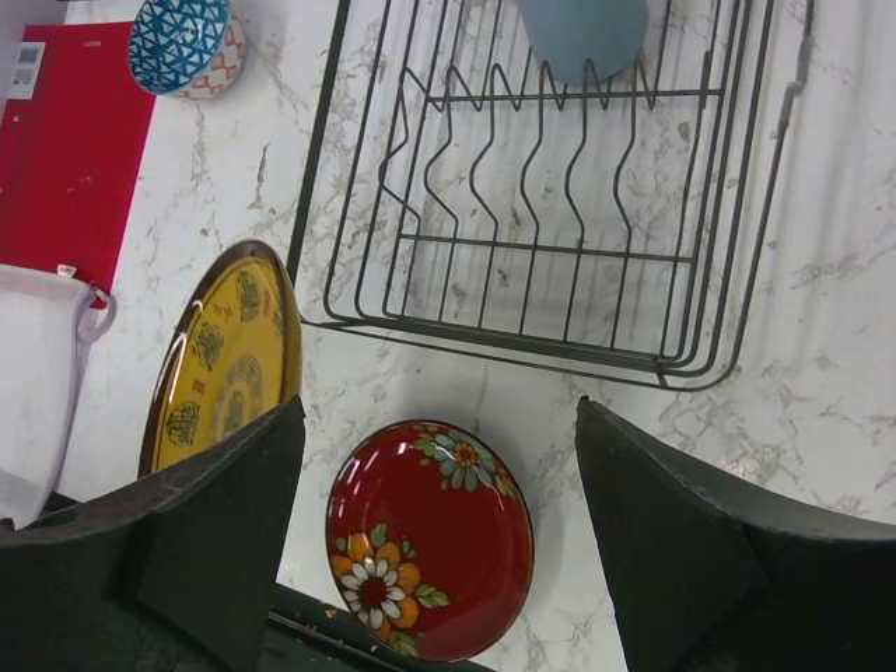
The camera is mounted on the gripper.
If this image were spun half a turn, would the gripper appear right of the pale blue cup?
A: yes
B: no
A

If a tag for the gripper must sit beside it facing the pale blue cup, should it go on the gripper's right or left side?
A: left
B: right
B

